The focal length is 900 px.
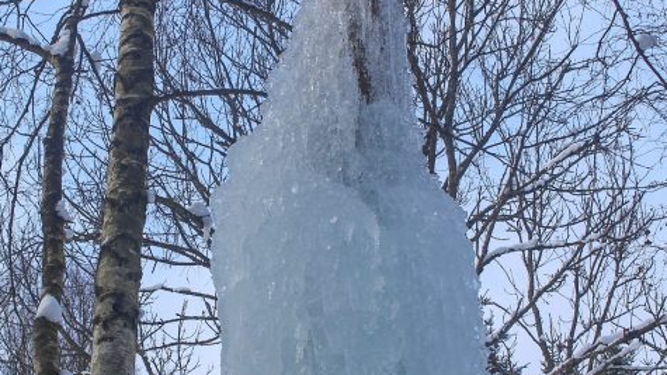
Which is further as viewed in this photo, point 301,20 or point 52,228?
point 52,228

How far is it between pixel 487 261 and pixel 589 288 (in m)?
1.81

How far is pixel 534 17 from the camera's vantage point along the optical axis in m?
6.23

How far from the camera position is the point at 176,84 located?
6.47m

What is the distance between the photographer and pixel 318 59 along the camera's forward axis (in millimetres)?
1583

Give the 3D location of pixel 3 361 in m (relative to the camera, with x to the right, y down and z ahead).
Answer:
(-3.57, 1.87, 9.41)

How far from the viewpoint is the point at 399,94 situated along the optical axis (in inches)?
61.9

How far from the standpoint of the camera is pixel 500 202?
5682 millimetres

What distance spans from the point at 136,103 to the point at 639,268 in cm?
490

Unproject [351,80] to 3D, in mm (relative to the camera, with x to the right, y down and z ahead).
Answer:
(29, -179, 1551)

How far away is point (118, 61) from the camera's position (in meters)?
3.64

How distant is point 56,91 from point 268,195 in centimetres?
365

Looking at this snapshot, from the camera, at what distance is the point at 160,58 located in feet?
20.7

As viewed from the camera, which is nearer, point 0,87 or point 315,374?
point 315,374

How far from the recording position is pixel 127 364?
9.61 feet

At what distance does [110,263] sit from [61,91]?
1953mm

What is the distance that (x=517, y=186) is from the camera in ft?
20.5

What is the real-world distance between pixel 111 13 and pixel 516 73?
2659mm

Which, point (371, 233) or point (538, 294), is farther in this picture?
point (538, 294)

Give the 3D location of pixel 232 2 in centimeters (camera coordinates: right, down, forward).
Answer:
(-46, -83, 413)

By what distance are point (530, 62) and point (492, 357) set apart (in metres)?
2.30

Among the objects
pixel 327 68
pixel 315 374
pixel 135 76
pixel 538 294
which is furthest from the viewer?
pixel 538 294

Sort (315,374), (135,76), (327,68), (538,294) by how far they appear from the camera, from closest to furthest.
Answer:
1. (315,374)
2. (327,68)
3. (135,76)
4. (538,294)
